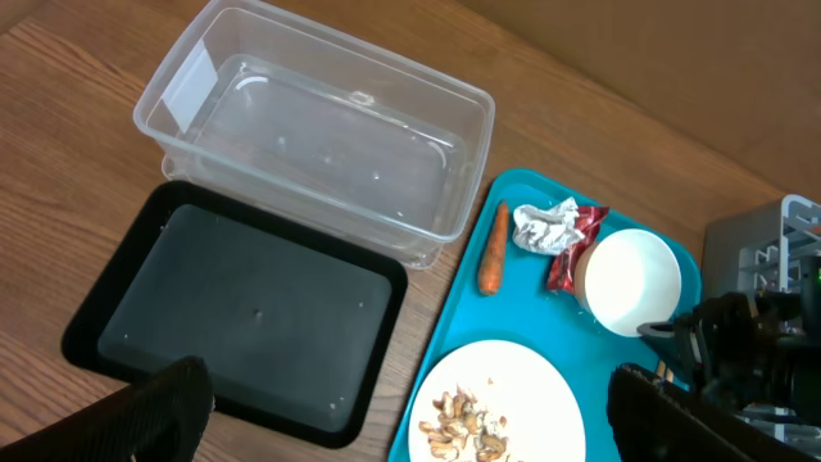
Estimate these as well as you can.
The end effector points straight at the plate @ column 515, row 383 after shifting 0.112 m right and 0.274 m down.
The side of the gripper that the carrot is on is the right.
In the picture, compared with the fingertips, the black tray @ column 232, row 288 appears higher.
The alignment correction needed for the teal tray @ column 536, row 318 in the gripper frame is 0.146 m right and 0.234 m down.
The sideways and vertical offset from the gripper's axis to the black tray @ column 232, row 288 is 0.184 m left and 0.166 m down.
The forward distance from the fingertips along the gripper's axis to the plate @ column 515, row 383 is 0.265 m.
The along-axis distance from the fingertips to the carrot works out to 0.366 m.
